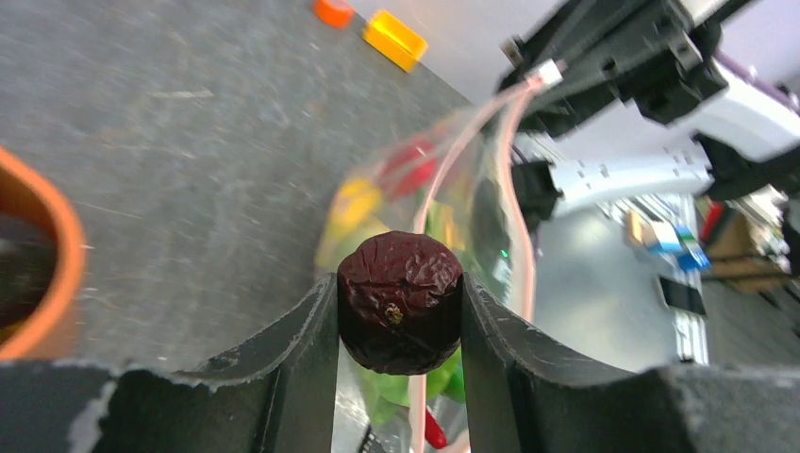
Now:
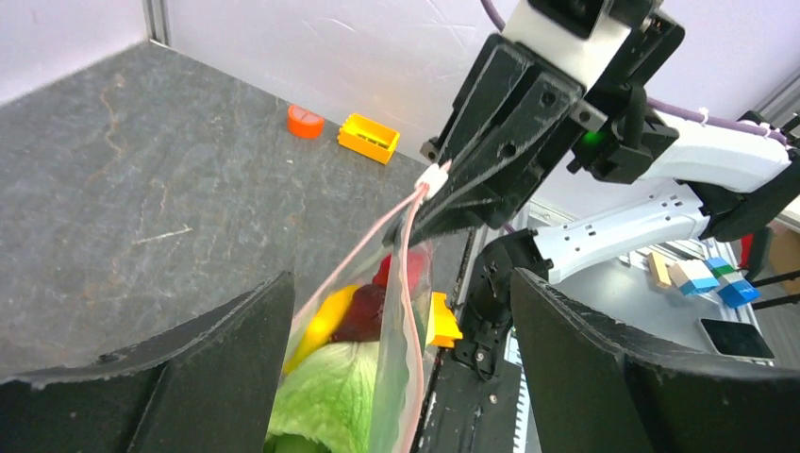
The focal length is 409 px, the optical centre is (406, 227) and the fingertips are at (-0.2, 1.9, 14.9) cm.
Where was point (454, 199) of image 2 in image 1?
[548, 97]
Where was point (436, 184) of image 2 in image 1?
[549, 79]
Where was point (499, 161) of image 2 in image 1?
[596, 74]
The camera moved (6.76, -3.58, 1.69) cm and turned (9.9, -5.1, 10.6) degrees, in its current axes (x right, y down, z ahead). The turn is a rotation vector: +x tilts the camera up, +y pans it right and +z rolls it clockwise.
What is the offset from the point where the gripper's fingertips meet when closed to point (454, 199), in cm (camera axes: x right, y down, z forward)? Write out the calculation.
Match in image 1: (548, 97)
Lens distortion: small
Without the rotation = (548, 97) rotated by (-9.9, 5.1, -10.6) degrees = (563, 142)
Shift in x = 563 - 454 = 109 px
Pixels from centre = 563 - 406 = 157 px
Depth = (focal length * move right - pixels from centre * move ahead) / shift = (409 * 6.76 - 157 * 1.69) / 109 = (2764.84 - 265.33) / 109 = 2499.51 / 109 = 22.9 cm
Right of the camera = (x - centre x) * depth / focal length = (454 - 406) * 22.9 / 409 = 2.7 cm
Down from the camera = (y - centre y) * depth / focal length = (199 - 227) * 22.9 / 409 = -1.6 cm
Offset = (right, down, depth) - fingertips = (2.7, -1.6, 22.9) - (-0.2, 1.9, 14.9) = (2.9, -3.5, 8.0) cm
Is that point where the fingertips would close? no
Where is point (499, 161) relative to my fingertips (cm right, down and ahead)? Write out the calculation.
Match in image 1: (596, 74)
Lens distortion: small
Without the rotation = (596, 74) rotated by (-9.9, 5.1, -10.6) degrees = (605, 111)
Shift in x = 605 - 499 = 106 px
Pixels from centre = 605 - 406 = 199 px
Depth = (focal length * move right - pixels from centre * move ahead) / shift = (409 * 6.76 - 199 * 1.69) / 106 = (2764.84 - 336.31) / 106 = 2428.53 / 106 = 22.9 cm
Right of the camera = (x - centre x) * depth / focal length = (499 - 406) * 22.9 / 409 = 5.2 cm
Down from the camera = (y - centre y) * depth / focal length = (161 - 227) * 22.9 / 409 = -3.7 cm
Offset = (right, down, depth) - fingertips = (5.2, -3.7, 22.9) - (-0.2, 1.9, 14.9) = (5.4, -5.6, 8.0) cm
Is that point where the fingertips would close? no
